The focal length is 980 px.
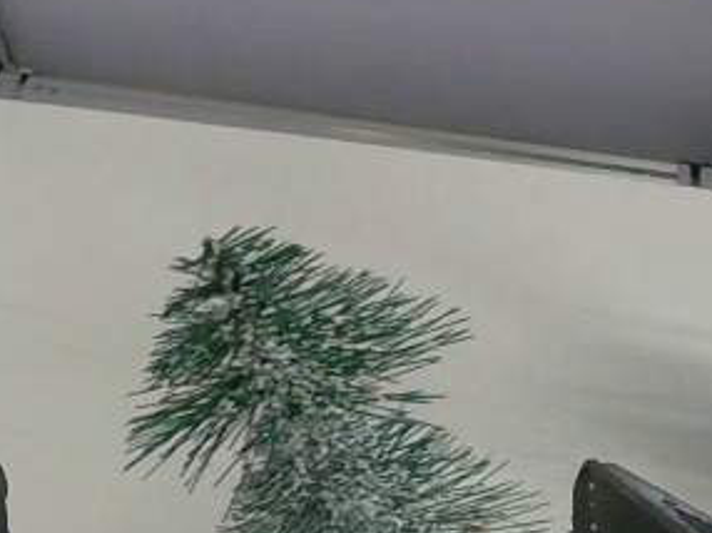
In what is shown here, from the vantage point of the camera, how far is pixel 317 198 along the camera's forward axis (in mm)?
788

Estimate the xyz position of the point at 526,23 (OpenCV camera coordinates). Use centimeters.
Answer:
(13.5, -19.2, 81.3)

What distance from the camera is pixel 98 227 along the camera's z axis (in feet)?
2.526

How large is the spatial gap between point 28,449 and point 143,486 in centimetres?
8.6

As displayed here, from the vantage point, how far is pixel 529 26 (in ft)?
2.671

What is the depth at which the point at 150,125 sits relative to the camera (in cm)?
84.9

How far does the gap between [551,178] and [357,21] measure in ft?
0.694

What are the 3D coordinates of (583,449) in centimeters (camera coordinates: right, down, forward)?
(14.8, 12.0, 63.4)

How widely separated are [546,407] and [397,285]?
145 mm

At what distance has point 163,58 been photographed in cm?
92.1

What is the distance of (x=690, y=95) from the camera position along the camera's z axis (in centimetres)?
82.9

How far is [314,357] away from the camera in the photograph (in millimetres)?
207

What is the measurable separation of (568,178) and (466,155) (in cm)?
9.6

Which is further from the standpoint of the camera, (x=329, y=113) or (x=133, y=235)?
(x=329, y=113)

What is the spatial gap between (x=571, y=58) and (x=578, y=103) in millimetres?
44

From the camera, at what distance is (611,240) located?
757 mm

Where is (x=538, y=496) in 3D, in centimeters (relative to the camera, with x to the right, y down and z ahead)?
(11.5, 14.6, 61.2)

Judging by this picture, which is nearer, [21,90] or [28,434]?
[28,434]

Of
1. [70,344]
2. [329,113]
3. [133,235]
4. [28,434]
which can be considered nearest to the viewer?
[28,434]

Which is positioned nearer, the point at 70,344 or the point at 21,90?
the point at 70,344

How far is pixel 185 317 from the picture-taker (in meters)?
0.210

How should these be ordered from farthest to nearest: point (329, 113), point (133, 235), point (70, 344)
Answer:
point (329, 113), point (133, 235), point (70, 344)

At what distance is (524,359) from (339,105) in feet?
1.119
